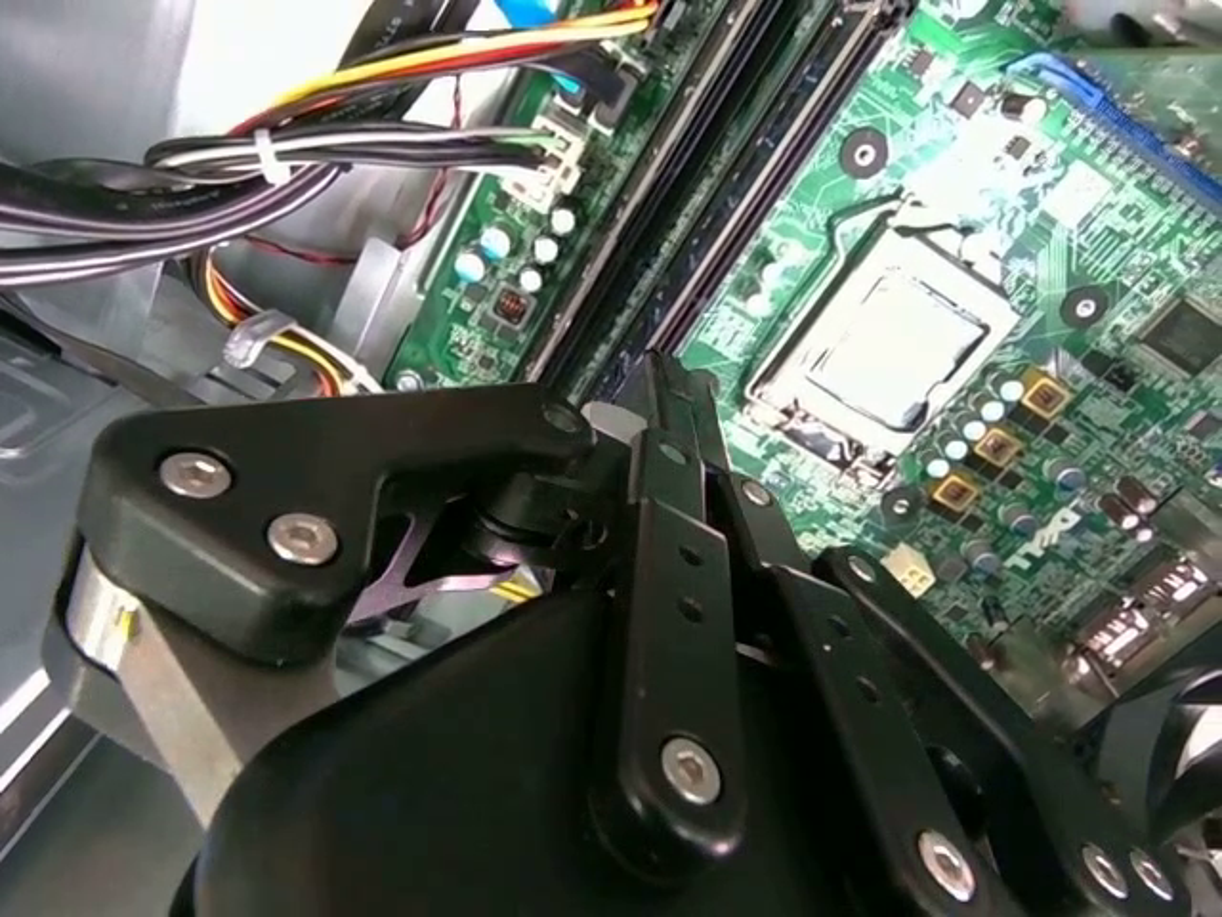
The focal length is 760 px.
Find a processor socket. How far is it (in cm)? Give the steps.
Position in the image: (884, 344)
Endpoints: (802, 445), (956, 260)
Size in pixels = sqrt((956 - 802)^2 + (445 - 260)^2) = 241 px
Actual size ≈ 6.5 cm
Distance from the camera = focal length * actual size / size in pixels = 760 * 6.5 / 241 = 20.5 cm
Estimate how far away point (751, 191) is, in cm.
18.8
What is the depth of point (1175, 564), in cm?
23.5
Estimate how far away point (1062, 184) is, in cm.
18.9
